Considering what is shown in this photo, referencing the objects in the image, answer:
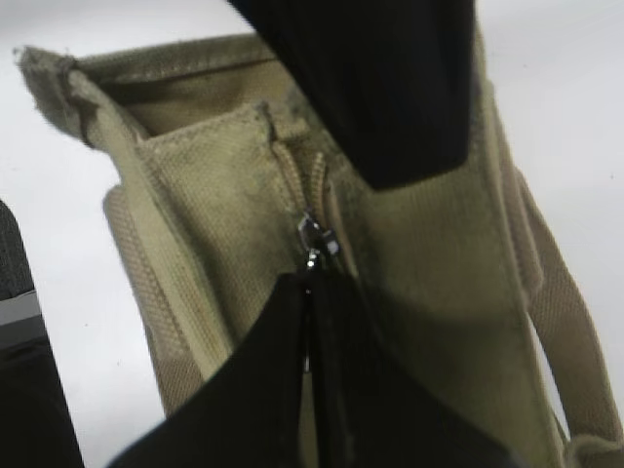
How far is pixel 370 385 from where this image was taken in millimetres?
74

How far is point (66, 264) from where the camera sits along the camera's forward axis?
313 millimetres

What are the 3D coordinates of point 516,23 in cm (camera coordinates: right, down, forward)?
(14.8, -14.1, 35.2)

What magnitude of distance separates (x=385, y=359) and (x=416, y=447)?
25 millimetres

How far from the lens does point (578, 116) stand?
1.113 feet

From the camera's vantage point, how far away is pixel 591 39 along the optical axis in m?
0.350

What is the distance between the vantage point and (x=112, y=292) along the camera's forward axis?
12.18 inches

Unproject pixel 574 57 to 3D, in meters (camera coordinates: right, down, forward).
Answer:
(0.188, -0.115, 0.347)

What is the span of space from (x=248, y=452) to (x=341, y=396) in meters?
0.019

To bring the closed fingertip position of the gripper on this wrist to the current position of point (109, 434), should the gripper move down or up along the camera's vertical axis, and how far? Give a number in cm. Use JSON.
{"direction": "down", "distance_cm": 10.6}

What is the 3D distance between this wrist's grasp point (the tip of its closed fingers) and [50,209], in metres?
0.266

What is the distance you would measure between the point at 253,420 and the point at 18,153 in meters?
0.334

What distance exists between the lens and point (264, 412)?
2.61 inches

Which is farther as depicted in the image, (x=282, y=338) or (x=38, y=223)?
(x=38, y=223)

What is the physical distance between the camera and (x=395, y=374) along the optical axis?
0.077 metres

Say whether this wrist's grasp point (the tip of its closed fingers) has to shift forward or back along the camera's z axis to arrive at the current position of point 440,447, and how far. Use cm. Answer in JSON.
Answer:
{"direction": "back", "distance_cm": 6.4}

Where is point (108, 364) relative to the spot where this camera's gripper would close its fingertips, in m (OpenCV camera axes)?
(-0.127, 0.067, 0.179)

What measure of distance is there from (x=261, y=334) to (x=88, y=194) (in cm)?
27.5

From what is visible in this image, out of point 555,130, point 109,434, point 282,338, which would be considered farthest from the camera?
point 555,130

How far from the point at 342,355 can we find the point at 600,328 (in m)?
0.294

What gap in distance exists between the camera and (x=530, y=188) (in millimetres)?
327

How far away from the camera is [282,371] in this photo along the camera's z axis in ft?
0.256

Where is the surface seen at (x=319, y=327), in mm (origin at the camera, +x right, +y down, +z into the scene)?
(1, 22, 94)

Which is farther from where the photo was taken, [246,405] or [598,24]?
[598,24]

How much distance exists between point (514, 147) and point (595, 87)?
76 millimetres

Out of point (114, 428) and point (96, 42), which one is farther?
point (96, 42)

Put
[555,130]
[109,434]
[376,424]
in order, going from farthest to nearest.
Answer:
1. [555,130]
2. [109,434]
3. [376,424]
